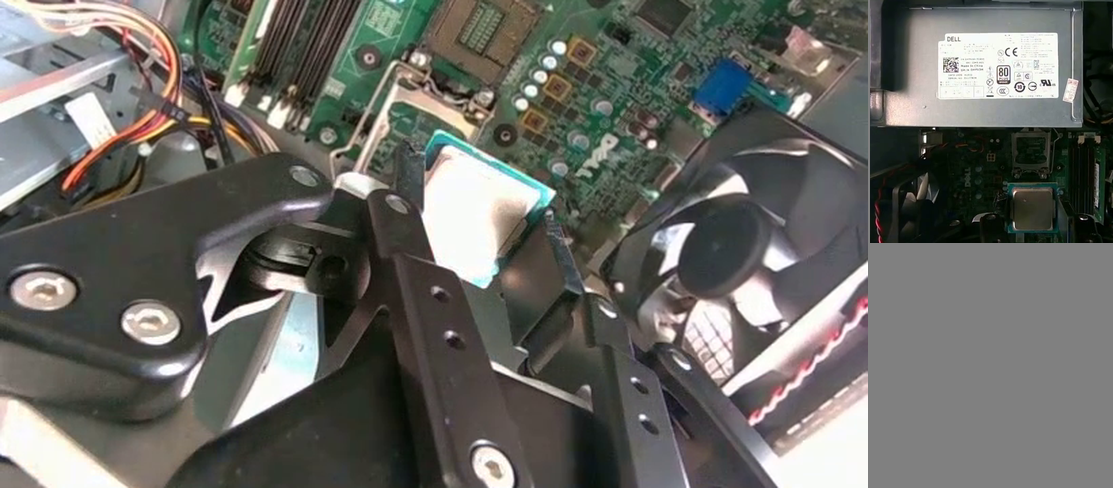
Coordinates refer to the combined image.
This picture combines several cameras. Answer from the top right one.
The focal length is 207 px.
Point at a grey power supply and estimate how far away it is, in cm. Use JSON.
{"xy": [985, 66], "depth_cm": 13.2}
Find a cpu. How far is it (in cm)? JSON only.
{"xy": [1032, 208], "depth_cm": 15.0}
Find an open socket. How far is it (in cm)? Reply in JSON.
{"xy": [1031, 149], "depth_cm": 27.3}
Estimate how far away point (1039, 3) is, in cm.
12.9
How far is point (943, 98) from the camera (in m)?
0.132
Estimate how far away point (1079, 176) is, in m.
0.270
